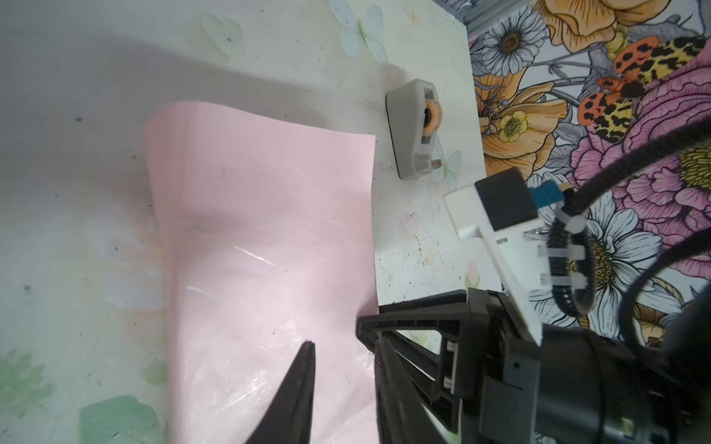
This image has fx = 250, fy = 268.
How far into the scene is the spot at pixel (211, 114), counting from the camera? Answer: Approximately 13.2cm.
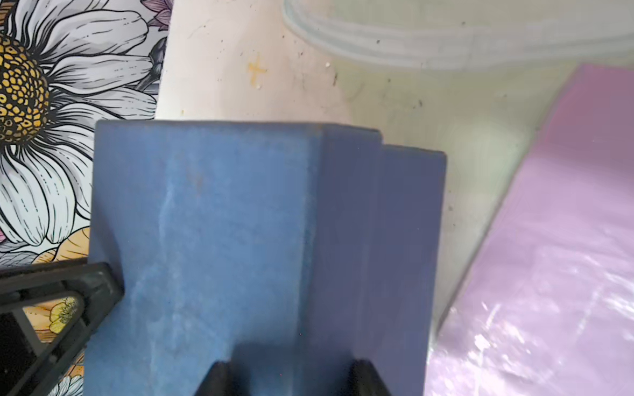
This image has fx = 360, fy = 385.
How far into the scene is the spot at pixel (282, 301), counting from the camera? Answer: Approximately 8.8cm.
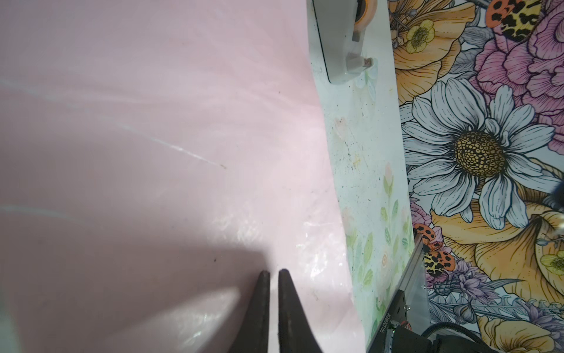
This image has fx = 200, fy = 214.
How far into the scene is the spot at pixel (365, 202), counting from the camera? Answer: Approximately 33.9cm.
